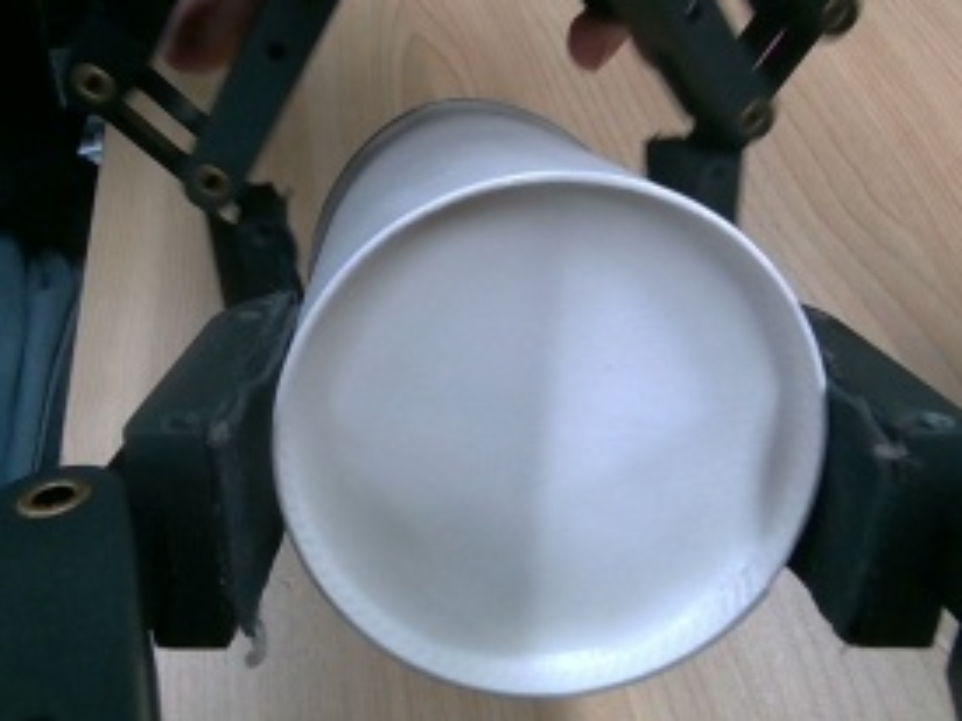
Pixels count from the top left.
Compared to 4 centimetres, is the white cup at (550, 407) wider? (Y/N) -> Y
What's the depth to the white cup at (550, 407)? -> Estimated at 7.9 centimetres.
